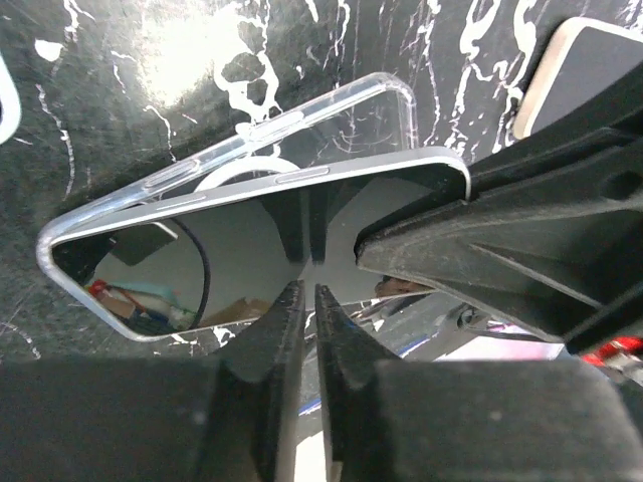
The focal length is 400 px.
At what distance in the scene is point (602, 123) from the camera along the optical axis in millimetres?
111

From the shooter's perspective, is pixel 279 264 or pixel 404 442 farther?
pixel 279 264

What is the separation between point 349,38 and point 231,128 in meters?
0.06

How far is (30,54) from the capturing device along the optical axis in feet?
0.37

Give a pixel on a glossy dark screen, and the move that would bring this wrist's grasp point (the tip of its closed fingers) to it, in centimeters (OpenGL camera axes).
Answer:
(242, 242), offset (-2.4, 1.9, 0.9)

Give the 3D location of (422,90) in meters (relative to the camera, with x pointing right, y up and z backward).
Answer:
(0.056, 0.080, -0.204)

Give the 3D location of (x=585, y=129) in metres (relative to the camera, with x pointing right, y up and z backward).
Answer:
(0.080, 0.034, -0.114)

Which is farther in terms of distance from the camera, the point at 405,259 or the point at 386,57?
the point at 386,57

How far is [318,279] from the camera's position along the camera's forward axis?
0.16 metres

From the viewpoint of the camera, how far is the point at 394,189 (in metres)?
0.12

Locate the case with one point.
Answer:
(332, 125)

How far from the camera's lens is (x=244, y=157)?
15.9cm

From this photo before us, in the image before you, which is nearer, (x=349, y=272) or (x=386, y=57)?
(x=349, y=272)

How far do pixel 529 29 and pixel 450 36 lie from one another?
0.07m

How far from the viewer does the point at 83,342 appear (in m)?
0.18

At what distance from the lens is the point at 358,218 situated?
0.14 m

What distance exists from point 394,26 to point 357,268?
10.9cm

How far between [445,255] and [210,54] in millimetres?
109

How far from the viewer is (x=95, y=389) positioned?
0.03 meters
